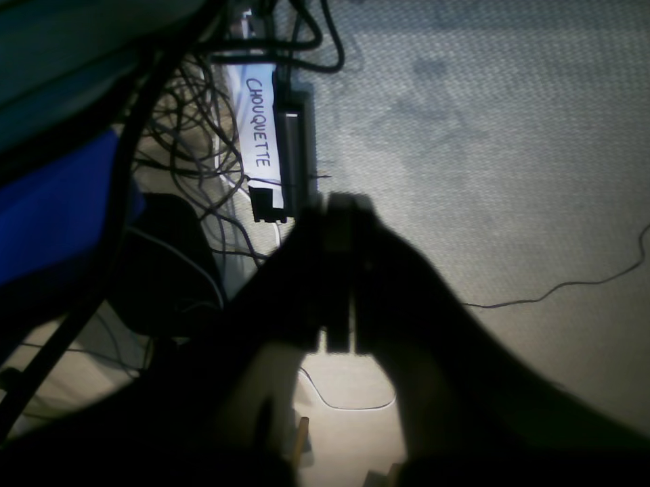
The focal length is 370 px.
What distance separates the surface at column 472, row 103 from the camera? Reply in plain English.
The surface at column 472, row 103 has a depth from the camera of 63.4 cm.
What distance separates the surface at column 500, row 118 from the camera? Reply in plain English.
The surface at column 500, row 118 has a depth from the camera of 64.6 cm.
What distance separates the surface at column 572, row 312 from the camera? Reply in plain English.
The surface at column 572, row 312 has a depth from the camera of 92.1 cm.
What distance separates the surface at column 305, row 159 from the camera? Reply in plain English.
The surface at column 305, row 159 has a depth from the camera of 67.7 cm.
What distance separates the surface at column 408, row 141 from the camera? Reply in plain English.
The surface at column 408, row 141 has a depth from the camera of 68.6 cm.
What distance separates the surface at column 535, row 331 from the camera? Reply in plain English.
The surface at column 535, row 331 has a depth from the camera of 97.3 cm.
